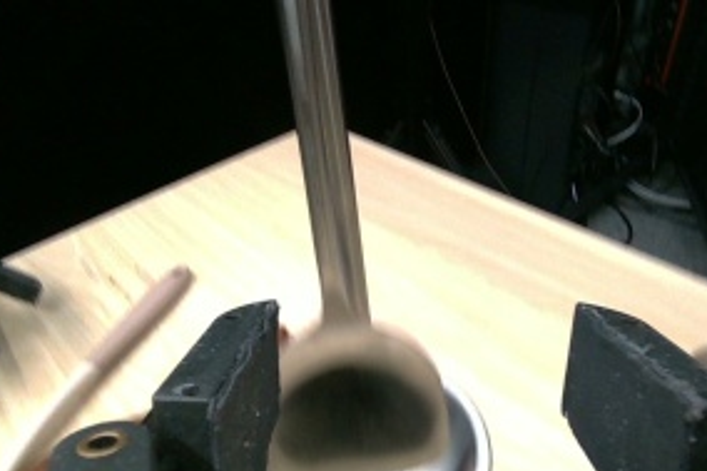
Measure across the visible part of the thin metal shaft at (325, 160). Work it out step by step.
True span ~ 1.8 cm
Opposite edges: (303, 163), (350, 157)
Span in pixels = sqrt((350 - 303)**2 + (163 - 157)**2) = 47 px
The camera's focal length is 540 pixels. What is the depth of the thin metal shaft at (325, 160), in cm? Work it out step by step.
Depth = focal length * true span / span in pixels = 540 * 1.8 / 47 = 20.7 cm
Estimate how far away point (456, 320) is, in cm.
41.6
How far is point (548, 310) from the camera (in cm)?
41.7
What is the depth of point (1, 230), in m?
1.097
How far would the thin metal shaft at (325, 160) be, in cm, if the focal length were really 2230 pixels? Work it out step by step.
Depth = focal length * true span / span in pixels = 2230 * 1.8 / 47 = 85.4 cm
